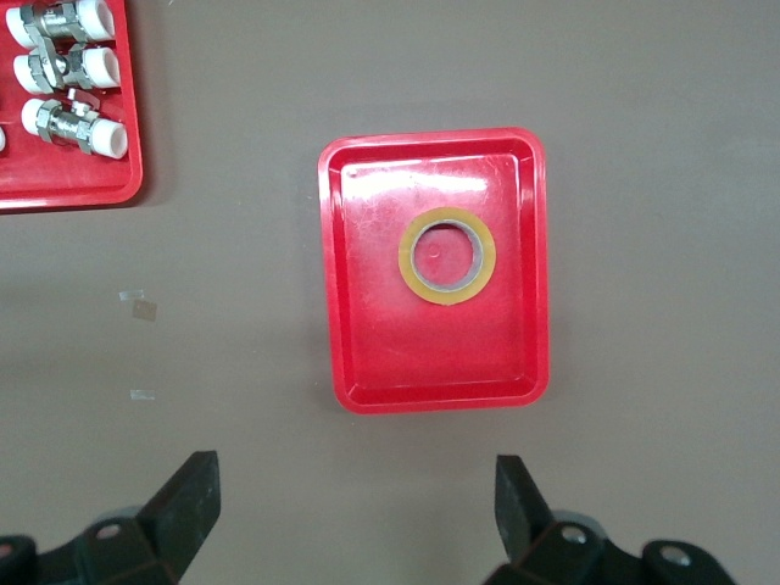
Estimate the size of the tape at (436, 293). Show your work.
Real size ≈ 11.3 cm
Edges: (447, 207), (447, 305)
Size in the image = 305 - 207 = 98 px
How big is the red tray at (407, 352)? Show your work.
Real size ≈ 33.0 cm
Edges: (429, 133), (445, 408)
Size in the image = √((445 - 429)² + (408 - 133)²) = 275 px
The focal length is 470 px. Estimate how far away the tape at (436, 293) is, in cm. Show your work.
Depth = focal length × real size / size in the image = 470 × 11.3 / 98 = 54.2 cm
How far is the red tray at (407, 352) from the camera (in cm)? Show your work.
Depth = focal length × real size / size in the image = 470 × 33.0 / 275 = 56.4 cm
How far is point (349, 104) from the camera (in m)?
0.568
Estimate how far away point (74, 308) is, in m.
0.600
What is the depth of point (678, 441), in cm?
61.5
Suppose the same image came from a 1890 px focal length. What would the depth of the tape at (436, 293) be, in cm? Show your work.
Depth = focal length × real size / size in the image = 1890 × 11.3 / 98 = 217.9 cm
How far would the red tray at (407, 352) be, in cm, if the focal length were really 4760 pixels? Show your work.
Depth = focal length × real size / size in the image = 4760 × 33.0 / 275 = 571.2 cm
